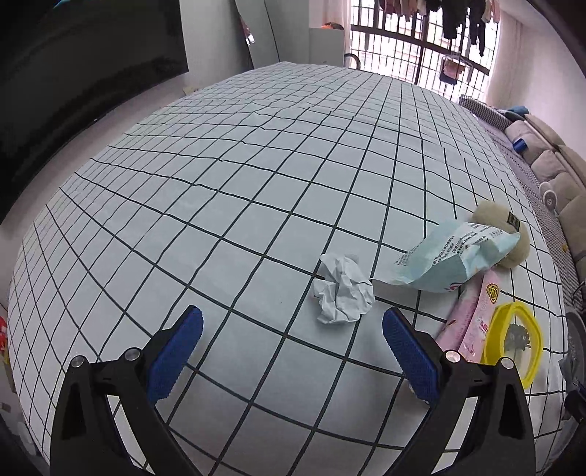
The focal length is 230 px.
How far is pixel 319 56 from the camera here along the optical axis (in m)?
1.546

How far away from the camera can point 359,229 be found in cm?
17.8

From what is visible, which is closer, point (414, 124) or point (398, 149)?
point (398, 149)

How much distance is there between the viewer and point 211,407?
10.0cm

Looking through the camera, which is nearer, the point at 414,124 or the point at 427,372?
the point at 427,372

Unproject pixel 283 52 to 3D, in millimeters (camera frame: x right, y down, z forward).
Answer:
(-93, -1849, 1568)

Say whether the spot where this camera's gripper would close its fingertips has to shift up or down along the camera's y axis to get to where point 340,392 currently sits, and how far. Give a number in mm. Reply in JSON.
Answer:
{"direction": "down", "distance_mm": 50}

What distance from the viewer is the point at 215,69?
4.201 feet

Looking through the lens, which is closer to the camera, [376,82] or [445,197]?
[445,197]

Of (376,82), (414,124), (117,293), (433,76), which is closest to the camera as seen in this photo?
(117,293)

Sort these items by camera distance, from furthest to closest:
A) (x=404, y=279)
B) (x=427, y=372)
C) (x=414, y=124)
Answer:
(x=414, y=124)
(x=404, y=279)
(x=427, y=372)

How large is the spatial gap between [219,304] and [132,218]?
0.478ft

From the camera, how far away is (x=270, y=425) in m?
0.096

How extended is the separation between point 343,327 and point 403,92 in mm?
693

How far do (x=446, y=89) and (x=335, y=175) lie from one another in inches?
152.40

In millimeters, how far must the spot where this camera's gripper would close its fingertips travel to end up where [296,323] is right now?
14

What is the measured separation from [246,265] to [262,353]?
6.4 cm

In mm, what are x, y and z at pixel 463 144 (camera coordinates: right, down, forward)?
(325, -194, 306)

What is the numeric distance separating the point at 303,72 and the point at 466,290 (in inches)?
29.96

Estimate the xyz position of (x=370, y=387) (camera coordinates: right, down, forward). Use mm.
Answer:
(46, 84, 107)

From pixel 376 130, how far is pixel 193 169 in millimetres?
268

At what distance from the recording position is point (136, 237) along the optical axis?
0.176 m

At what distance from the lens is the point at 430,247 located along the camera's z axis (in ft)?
0.374

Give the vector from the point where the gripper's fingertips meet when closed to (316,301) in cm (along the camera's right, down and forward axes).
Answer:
(1.5, 0.2, 1.2)

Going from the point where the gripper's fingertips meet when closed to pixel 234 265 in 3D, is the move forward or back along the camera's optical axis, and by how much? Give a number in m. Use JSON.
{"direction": "forward", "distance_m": 0.028}

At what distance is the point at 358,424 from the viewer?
0.094 metres

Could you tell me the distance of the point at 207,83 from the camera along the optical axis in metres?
1.299
